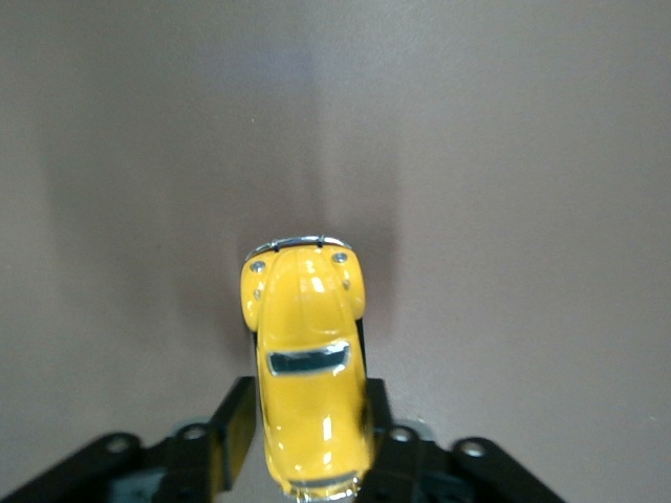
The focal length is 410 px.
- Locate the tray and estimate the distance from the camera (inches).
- I don't see any tray in this image.
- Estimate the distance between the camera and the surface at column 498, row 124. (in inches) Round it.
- The depth is 6 in.
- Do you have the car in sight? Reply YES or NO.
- YES
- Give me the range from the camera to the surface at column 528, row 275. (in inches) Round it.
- Approximately 7 in.
